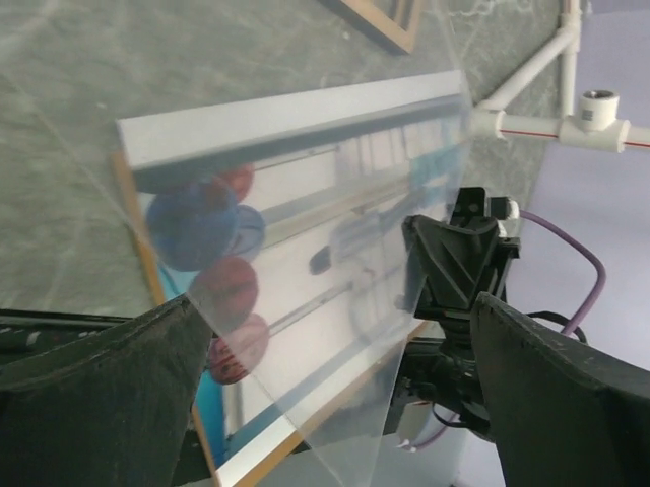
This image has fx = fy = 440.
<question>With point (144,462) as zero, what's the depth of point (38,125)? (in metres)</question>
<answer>0.12</answer>
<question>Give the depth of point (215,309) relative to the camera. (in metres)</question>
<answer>0.32</answer>
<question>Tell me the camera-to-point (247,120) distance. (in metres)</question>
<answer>0.31</answer>
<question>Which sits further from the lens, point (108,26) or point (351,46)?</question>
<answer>point (351,46)</answer>
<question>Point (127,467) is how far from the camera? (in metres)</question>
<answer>0.10</answer>
